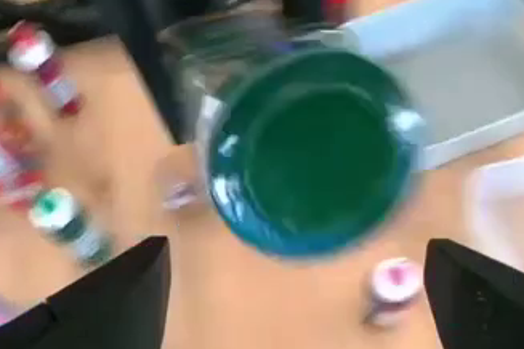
Question: Say the move that gets the fingers lined up with the green lid.
Answer: right: 0.001 meters / up: 0.019 meters

Question: In this picture, how far from the camera is the green lid?
Answer: about 0.106 meters

